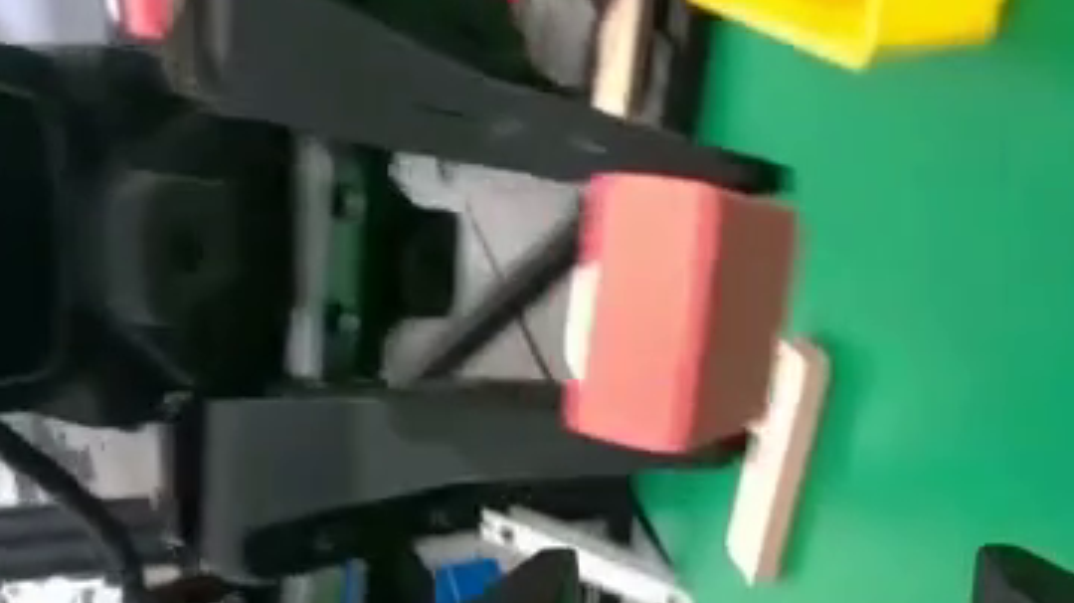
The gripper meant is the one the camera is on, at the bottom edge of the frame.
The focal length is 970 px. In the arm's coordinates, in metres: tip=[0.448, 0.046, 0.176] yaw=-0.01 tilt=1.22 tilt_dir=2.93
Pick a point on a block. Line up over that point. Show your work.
Block: pixel (690, 240)
Spot straight below the gripper: right of the picture
Offset right in the picture: about -0.004 m
Offset up in the picture: about 0.038 m
Picture right, in the arm's axes = (cos(yaw), sin(yaw)) = (cos(-0.01), sin(-0.01)) = (1.000, -0.010)
Picture up, in the arm's axes = (-sin(yaw), cos(yaw)) = (0.010, 1.000)
Move = offset right * picture right + offset up * picture up = -0.004 * (1.000, -0.010) + 0.038 * (0.010, 1.000) = (-0.004, 0.038) m
New position = tip + move = (0.448, 0.046) + (-0.004, 0.038) = (0.444, 0.084) m
Distance to move = sqrt((-0.004)^2 + 0.038^2) = 0.038 m
Already lined up (within 0.02 m)? 0.038 >= 0.02, so no
